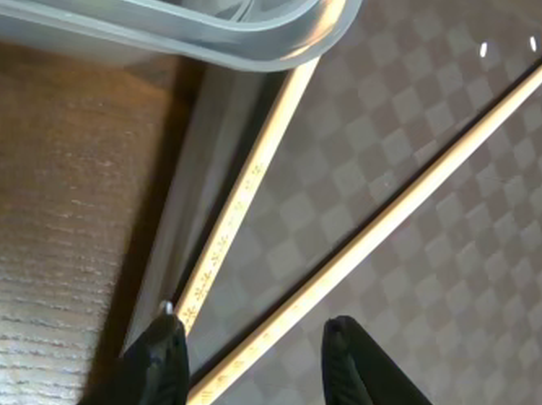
distance, fingertips to the brown serving tray seen at (526, 295) (cm): 20.1
